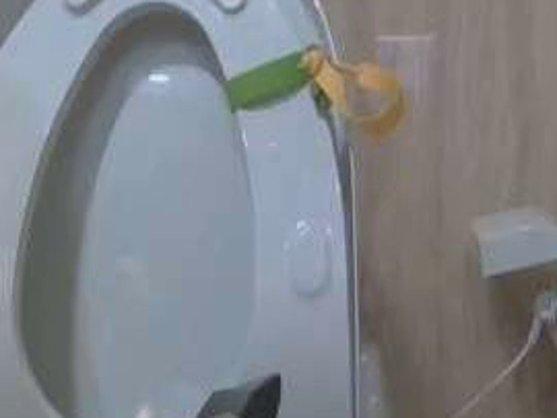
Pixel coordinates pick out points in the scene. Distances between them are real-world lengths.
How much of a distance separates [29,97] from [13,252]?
0.10 m

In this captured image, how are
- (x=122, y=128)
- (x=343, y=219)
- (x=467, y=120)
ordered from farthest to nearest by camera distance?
1. (x=467, y=120)
2. (x=122, y=128)
3. (x=343, y=219)

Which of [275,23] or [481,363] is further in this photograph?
[481,363]

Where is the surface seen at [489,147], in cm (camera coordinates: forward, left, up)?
(89.0, -29.6, 6.6)

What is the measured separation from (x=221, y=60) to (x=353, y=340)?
22.5 centimetres

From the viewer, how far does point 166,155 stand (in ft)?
2.21

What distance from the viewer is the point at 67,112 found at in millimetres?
655

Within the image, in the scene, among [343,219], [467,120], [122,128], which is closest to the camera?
[343,219]

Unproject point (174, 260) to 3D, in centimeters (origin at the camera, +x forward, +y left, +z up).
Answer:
(66.8, 9.4, -3.6)

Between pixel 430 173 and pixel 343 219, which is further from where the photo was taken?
pixel 430 173

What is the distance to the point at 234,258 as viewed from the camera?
0.66 meters

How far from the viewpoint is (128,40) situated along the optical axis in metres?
0.67

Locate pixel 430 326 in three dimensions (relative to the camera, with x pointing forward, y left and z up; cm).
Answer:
(91.6, -21.5, -12.4)

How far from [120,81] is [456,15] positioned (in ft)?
1.51

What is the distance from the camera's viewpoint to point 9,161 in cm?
63.2

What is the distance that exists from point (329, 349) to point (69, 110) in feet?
0.96

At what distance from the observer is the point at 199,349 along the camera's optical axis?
66.1 cm

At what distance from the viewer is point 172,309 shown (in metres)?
0.67

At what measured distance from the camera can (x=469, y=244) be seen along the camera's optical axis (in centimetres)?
90.4

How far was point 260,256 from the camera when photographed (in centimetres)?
58.5

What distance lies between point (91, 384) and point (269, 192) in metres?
0.22

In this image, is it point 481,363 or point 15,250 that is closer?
point 15,250
